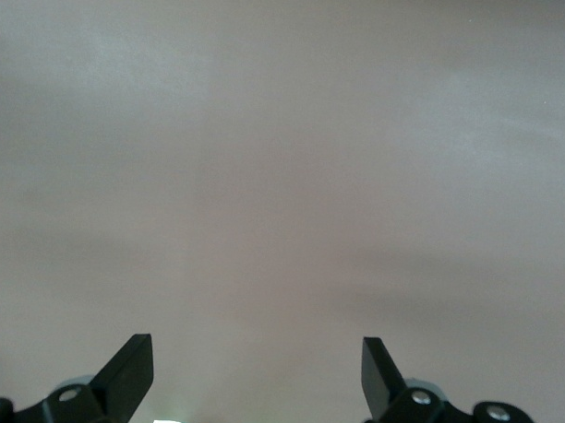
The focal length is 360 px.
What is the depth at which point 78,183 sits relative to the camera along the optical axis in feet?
1.878

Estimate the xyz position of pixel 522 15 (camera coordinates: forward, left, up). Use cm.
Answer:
(52.0, -35.3, 28.9)

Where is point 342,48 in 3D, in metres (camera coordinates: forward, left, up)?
(0.531, -0.089, 0.243)

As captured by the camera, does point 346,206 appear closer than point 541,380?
Yes

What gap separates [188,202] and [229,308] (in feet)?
0.636

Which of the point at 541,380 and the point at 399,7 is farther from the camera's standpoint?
the point at 541,380

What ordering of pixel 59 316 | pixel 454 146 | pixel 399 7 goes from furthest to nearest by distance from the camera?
1. pixel 59 316
2. pixel 454 146
3. pixel 399 7

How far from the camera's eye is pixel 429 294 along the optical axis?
603mm

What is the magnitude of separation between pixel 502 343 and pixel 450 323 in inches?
4.10

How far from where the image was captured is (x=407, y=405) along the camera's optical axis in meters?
0.101

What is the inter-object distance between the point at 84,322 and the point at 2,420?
0.602 m

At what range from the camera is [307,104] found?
54.7 centimetres

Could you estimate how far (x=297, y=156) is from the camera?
22.11 inches

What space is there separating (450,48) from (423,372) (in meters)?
0.544

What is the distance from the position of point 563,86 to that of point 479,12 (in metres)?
0.173

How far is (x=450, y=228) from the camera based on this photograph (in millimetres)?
582

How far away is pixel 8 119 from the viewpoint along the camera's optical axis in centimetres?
55.4

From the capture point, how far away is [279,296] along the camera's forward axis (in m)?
0.606

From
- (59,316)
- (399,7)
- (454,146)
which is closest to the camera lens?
(399,7)

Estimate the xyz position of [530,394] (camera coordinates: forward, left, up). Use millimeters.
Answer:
(639, -452, -335)

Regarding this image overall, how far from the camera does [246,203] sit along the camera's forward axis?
57.6cm

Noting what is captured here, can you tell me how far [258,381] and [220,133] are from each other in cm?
43.9

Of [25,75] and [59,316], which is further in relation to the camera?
[59,316]
